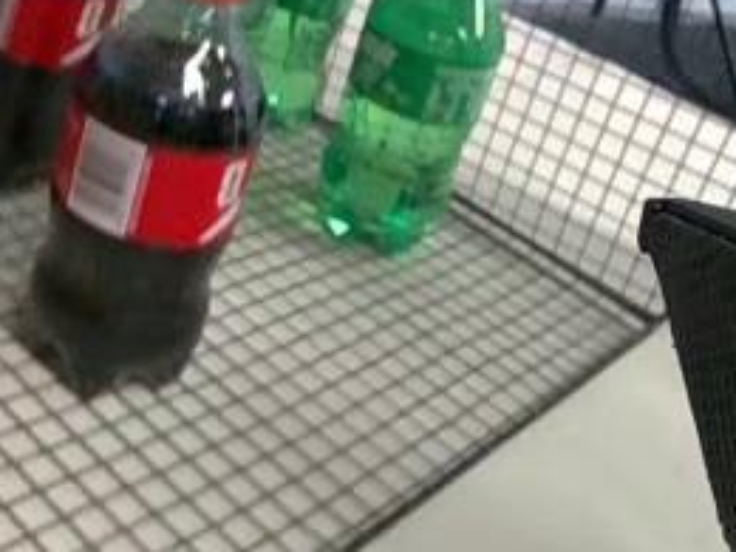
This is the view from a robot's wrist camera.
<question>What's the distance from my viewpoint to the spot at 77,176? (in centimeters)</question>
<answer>32.0 cm</answer>
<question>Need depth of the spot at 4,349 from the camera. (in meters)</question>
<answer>0.359 m</answer>
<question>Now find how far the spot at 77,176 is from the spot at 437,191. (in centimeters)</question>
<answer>20.2 cm</answer>
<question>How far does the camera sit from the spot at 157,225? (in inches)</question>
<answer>12.7 in</answer>
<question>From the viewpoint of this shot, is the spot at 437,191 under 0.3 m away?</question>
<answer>Nope</answer>
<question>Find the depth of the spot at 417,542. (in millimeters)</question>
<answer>358 mm</answer>
